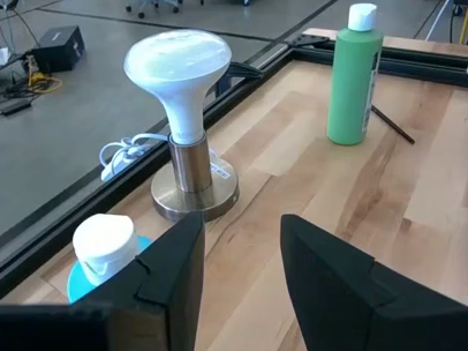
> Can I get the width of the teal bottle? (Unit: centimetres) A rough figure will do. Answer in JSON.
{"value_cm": 5}
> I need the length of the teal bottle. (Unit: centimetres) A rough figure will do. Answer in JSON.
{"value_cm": 16}
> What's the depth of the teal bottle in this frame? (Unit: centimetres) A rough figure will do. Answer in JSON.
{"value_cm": 40}
